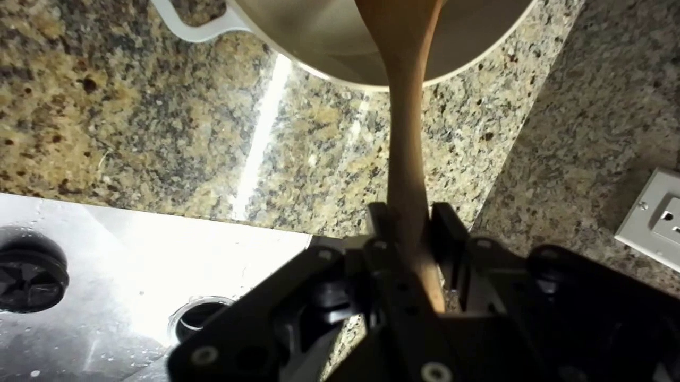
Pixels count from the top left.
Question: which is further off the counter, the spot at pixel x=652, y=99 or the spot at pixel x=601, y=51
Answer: spot at pixel x=652, y=99

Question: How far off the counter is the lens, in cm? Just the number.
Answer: 33.2

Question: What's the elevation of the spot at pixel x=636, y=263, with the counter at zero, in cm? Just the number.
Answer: 17.1

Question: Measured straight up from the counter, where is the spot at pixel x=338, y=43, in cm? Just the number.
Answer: 2.1

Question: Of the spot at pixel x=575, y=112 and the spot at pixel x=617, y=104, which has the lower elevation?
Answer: spot at pixel x=575, y=112

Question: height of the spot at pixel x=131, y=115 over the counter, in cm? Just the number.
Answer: 0.0

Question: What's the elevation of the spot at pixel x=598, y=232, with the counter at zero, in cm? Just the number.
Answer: 13.3

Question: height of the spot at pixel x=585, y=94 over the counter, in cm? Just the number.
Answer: 5.3

